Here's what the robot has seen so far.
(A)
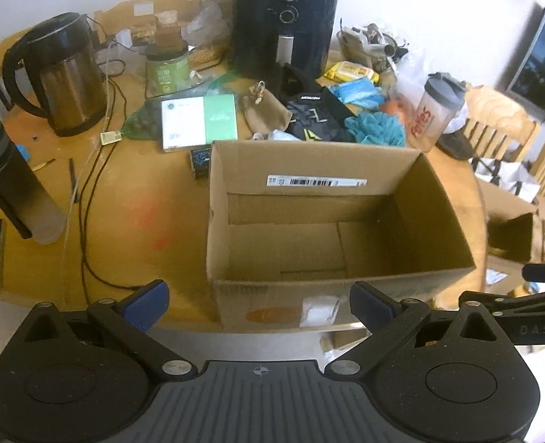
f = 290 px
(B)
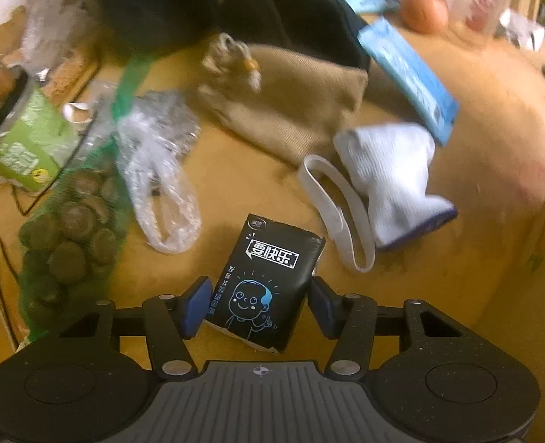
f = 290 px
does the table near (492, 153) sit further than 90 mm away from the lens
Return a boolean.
True
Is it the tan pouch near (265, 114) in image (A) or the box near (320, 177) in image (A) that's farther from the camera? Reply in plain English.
The tan pouch is the farther one.
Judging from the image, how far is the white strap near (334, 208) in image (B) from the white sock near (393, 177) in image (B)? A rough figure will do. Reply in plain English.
Close to 46 mm.
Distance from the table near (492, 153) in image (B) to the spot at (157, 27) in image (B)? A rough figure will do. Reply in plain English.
Approximately 381 mm.
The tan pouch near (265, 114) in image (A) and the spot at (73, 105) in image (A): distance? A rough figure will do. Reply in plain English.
It comes to 397 mm.
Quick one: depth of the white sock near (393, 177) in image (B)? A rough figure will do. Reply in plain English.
Maybe 165 mm.
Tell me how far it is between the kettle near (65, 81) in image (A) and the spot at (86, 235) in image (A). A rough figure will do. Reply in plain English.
Around 313 mm, point to point.
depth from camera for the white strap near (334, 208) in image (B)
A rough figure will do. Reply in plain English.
The camera is 191 mm from the white strap near (334, 208) in image (B).
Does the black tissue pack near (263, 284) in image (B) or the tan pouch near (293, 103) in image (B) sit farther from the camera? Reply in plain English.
Looks like the tan pouch.
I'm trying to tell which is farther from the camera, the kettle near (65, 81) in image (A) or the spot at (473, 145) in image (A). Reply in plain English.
The farther one is the spot at (473, 145) in image (A).
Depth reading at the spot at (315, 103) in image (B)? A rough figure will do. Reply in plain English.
Estimated at 189 mm.
